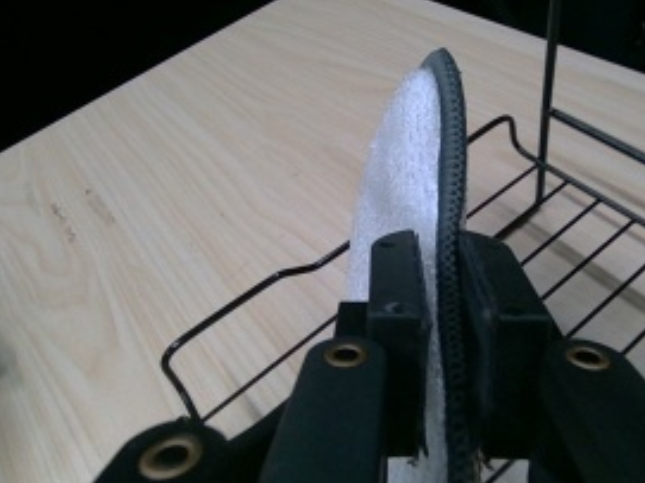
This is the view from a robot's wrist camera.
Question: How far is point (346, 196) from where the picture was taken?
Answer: Approximately 311 millimetres

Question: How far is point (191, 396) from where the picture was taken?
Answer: Approximately 255 millimetres

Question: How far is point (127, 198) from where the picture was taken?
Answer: Approximately 368 millimetres

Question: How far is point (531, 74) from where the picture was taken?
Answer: Approximately 336 millimetres

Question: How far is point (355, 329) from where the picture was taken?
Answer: Approximately 88 millimetres

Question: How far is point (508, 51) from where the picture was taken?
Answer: Approximately 359 millimetres

